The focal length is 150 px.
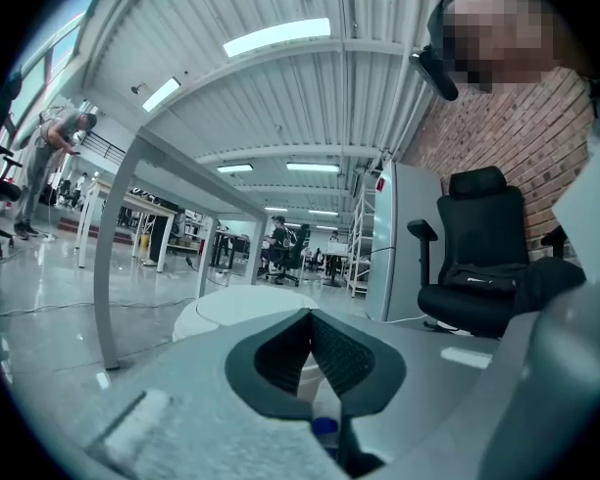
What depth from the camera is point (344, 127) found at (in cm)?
201.6

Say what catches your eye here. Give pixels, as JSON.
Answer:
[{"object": "grey table leg", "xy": [103, 265]}, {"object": "black office chair", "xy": [481, 255]}]

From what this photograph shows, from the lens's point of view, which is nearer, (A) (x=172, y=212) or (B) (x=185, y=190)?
(B) (x=185, y=190)

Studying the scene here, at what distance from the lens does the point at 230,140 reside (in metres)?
2.907

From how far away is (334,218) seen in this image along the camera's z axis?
15.408ft

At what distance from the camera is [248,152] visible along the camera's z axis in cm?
310.4

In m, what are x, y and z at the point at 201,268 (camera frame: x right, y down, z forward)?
(-0.756, 0.223, 1.023)

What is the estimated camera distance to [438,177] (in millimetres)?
1013

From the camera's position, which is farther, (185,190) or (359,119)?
(359,119)

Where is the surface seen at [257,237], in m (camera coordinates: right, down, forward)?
(-0.258, -0.015, 0.881)

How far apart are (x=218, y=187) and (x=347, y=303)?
1868 millimetres

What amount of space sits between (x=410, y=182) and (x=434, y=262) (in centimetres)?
70.4

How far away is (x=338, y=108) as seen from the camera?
5.928 feet

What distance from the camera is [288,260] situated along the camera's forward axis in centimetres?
259.2

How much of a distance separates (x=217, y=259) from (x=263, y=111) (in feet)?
9.956

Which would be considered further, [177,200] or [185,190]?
[177,200]

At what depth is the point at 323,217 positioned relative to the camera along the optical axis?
15.635 ft

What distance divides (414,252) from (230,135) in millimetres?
3862
